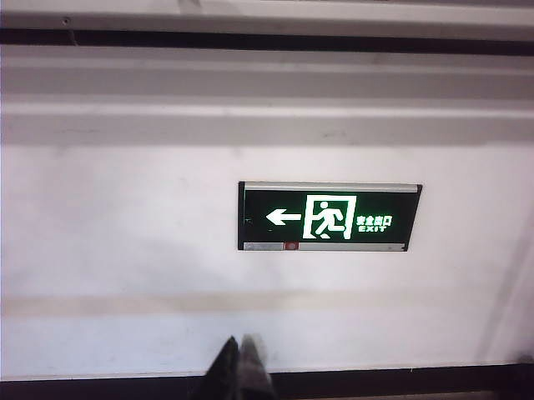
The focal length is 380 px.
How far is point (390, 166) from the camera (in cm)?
71.5
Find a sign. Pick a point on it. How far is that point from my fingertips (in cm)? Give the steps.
Where the fingertips would meet: at (236, 346), depth ≈ 9.6 cm
Sign: at (356, 217), depth ≈ 78.1 cm
Ahead = object depth - fingertip depth = 78.1 - 9.6 = 68.5 cm
Right of the fingertips ≈ 18.4 cm
Down from the fingertips ≈ 0.1 cm
Total distance = √(ahead² + right² + down²) = √(68.5² + 18.4² + 0.1²) = 70.9 cm
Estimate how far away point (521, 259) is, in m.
0.835
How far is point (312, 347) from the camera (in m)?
0.949
